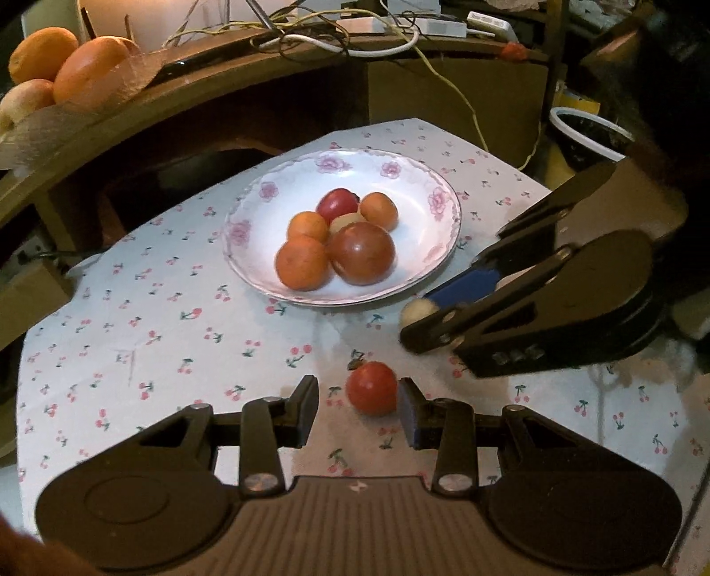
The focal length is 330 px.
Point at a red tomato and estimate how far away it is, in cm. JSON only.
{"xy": [371, 388], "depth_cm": 16.7}
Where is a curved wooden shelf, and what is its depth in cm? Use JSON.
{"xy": [231, 89], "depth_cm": 26.3}
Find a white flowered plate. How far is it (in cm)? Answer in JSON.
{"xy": [425, 186], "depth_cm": 26.4}
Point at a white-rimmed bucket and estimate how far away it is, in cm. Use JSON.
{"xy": [585, 129], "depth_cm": 55.0}
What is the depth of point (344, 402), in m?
0.186
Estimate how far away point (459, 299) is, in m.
0.181
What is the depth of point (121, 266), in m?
0.267
